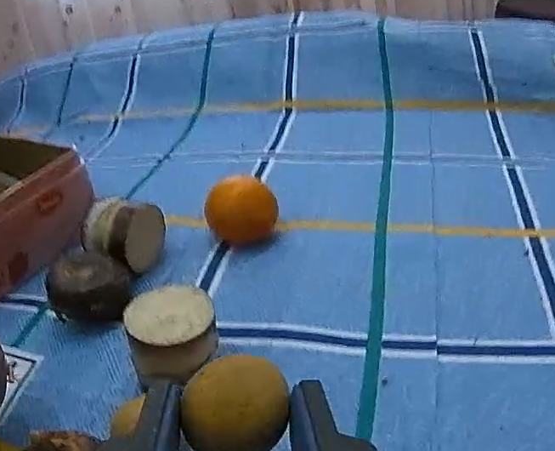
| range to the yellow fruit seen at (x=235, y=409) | 11.0 centimetres. |
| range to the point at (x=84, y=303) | 20.9 centimetres. |
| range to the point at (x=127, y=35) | 119.4 centimetres. |
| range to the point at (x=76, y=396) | 18.3 centimetres. |
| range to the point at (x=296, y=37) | 42.4 centimetres. |
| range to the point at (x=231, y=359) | 12.1 centimetres. |
